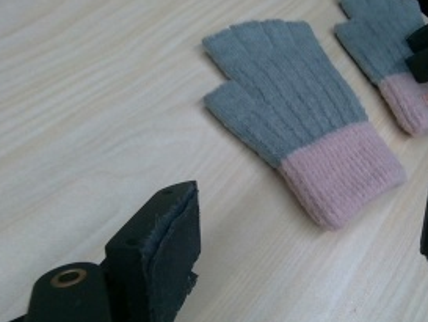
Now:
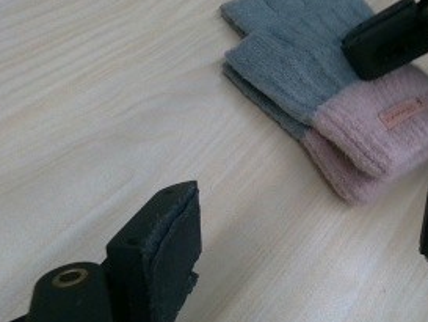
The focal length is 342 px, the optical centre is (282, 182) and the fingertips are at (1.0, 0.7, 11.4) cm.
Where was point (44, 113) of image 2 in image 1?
[35, 153]
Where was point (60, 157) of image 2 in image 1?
[50, 195]
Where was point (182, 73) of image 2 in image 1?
[165, 109]
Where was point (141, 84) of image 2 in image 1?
[126, 121]
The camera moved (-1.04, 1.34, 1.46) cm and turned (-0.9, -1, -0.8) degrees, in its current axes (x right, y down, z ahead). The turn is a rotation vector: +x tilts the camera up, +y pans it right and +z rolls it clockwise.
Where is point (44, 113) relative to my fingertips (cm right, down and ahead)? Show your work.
Same point in image 1: (35, 153)
Lens distortion: small
Without the rotation = (35, 153) rotated by (0.9, 1, 0.8) degrees = (44, 145)
Shift in y = 145 - 113 = 32 px
Pixels from centre = 145 - 182 = -37 px
Depth = (focal length * move down - pixels from centre * move ahead) / shift = (342 * 1.34 - (-37) * 1.46) / 32 = (458.28 - (-54.02)) / 32 = 512.3 / 32 = 16.0 cm
Right of the camera ≈ -11.3 cm
Down from the camera ≈ -3.2 cm
Offset = (right, down, depth) - fingertips = (-11.3, -3.2, 16.0) - (1.0, 0.7, 11.4) = (-12.3, -3.9, 4.6) cm
Between the fingers? no
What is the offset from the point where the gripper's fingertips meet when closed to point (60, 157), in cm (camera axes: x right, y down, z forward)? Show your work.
Same point in image 1: (50, 195)
Lens distortion: small
Without the rotation = (50, 195) rotated by (0.9, 1, 0.8) degrees = (59, 186)
Shift in y = 186 - 157 = 29 px
Pixels from centre = 186 - 182 = 4 px
Depth = (focal length * move down - pixels from centre * move ahead) / shift = (342 * 1.34 - 4 * 1.46) / 29 = (458.28 - 5.84) / 29 = 452.44 / 29 = 15.6 cm
Right of the camera = (x - centre x) * depth / focal length = (60 - 282) * 15.6 / 342 = -10.1 cm
Down from the camera = (y - centre y) * depth / focal length = (157 - 182) * 15.6 / 342 = -1.1 cm
Offset = (right, down, depth) - fingertips = (-10.1, -1.1, 15.6) - (1.0, 0.7, 11.4) = (-11.1, -1.8, 4.2) cm
Between the fingers? no
